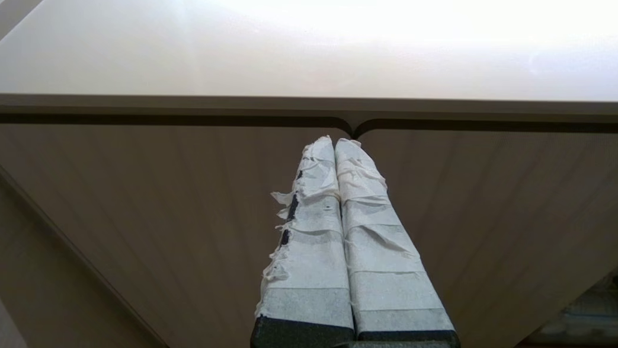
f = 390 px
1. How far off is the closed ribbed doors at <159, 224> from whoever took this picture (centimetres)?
51.2 centimetres
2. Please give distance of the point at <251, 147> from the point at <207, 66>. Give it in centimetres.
9.2 centimetres
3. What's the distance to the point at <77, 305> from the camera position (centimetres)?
65.4 centimetres
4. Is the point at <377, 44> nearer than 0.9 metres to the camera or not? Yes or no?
yes
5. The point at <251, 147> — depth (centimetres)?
39.7 centimetres
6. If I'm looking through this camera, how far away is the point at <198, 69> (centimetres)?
38.2 centimetres
